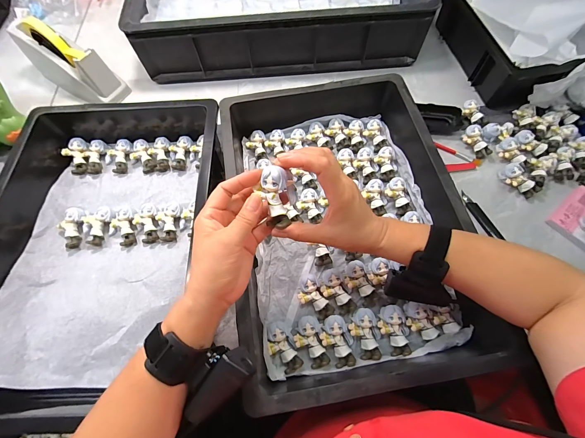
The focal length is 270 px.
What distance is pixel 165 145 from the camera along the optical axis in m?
0.497

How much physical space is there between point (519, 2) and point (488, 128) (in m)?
0.304

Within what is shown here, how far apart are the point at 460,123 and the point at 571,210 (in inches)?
8.83

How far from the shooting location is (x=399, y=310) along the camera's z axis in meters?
0.367

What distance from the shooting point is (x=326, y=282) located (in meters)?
0.393

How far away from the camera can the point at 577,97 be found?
47.9 cm

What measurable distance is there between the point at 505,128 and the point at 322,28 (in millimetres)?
387

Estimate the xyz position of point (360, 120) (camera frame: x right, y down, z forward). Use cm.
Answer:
(12.7, -18.4, 51.6)

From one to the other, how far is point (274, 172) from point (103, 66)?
0.520 m

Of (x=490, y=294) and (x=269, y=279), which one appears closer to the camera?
(x=490, y=294)

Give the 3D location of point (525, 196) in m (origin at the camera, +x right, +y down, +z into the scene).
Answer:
(0.394, -0.039, 0.464)

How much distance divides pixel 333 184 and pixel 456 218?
0.694ft

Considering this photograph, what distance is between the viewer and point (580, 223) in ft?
1.384

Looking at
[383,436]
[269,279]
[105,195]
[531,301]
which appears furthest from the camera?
[105,195]

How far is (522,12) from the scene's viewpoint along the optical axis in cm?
54.9

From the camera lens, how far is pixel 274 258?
1.409ft

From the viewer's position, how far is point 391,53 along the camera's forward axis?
58.5 cm

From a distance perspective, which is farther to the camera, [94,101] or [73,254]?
[94,101]

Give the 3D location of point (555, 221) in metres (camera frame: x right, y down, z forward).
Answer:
(0.419, 0.004, 0.438)

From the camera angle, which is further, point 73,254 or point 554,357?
point 73,254

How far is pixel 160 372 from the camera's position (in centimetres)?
22.5

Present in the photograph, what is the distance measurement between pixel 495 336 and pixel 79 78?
825 millimetres

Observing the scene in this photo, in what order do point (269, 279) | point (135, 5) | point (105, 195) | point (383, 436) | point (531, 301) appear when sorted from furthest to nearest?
point (135, 5)
point (105, 195)
point (269, 279)
point (531, 301)
point (383, 436)
